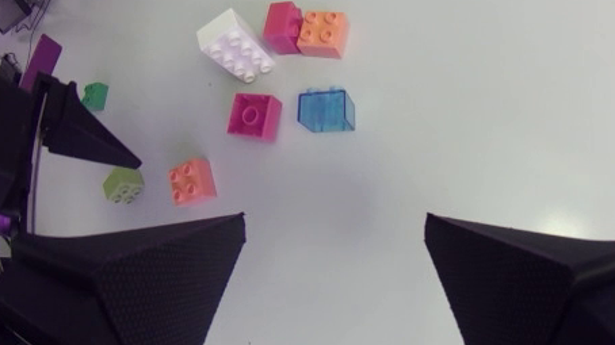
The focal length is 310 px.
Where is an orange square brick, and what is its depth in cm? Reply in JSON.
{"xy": [321, 38], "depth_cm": 21.0}
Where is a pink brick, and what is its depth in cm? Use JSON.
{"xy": [283, 23], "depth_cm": 21.0}
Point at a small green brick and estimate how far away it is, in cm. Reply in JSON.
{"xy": [123, 184], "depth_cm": 23.0}
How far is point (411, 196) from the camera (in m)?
0.20
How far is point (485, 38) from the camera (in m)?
0.20
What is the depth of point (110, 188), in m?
0.23
